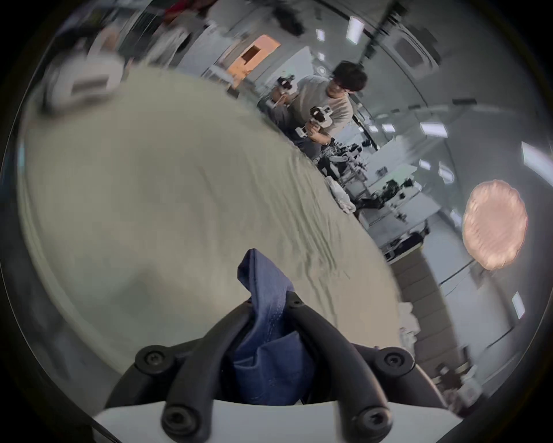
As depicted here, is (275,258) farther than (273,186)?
No

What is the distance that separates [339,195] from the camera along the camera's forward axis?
94.1cm

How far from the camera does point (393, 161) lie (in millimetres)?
4642

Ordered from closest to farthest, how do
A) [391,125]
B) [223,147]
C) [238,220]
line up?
1. [238,220]
2. [223,147]
3. [391,125]

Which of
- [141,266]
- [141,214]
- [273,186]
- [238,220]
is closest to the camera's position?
[141,266]

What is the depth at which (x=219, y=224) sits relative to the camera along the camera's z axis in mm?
251

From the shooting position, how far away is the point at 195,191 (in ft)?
0.813

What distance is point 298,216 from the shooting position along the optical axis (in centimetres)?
46.3

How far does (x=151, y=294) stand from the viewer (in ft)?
0.418

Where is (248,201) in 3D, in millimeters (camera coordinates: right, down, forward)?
(-61, -43, 337)

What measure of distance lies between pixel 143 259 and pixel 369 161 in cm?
625.6

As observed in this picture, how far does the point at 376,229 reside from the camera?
3.223m

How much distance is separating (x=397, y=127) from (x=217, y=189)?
7.554m

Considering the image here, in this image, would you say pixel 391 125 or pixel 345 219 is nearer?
pixel 345 219

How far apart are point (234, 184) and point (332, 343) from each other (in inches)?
12.88

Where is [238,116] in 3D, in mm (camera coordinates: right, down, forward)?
(-167, -459, 606)

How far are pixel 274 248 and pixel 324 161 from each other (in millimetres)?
4055

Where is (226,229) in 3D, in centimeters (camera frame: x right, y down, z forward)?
(-8.2, 1.3, 25.6)

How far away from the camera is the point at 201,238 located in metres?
0.214

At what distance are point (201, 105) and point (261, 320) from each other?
619 millimetres

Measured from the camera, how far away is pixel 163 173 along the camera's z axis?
213mm

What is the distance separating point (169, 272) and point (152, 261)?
24 mm

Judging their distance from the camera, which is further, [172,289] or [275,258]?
[275,258]
